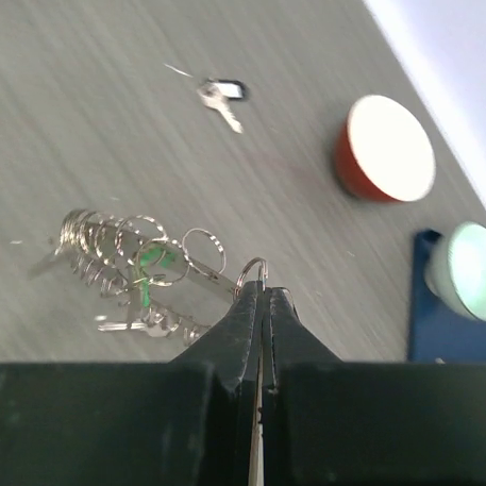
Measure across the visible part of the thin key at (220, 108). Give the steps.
True size ≈ 5.6 cm
Opposite edges: (202, 85), (239, 132)
Size in pixels = √((239 − 202)² + (132 − 85)²) = 60 px
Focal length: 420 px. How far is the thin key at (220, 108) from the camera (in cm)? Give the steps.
Distance = focal length × true size / size in pixels = 420 × 5.6 / 60 = 39.2 cm
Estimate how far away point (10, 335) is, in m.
0.279
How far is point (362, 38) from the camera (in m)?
0.543
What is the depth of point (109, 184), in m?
0.336
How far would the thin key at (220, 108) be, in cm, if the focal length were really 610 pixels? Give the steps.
Distance = focal length × true size / size in pixels = 610 × 5.6 / 60 = 56.9 cm
